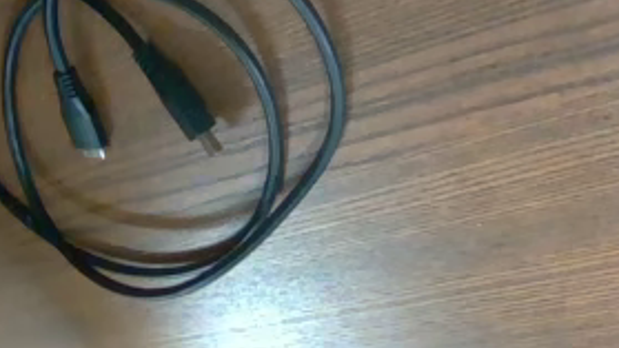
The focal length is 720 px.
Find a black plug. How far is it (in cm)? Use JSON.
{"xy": [178, 94], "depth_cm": 28.6}
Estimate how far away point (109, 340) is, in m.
0.39
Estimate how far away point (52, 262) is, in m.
0.38
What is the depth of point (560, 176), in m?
0.26
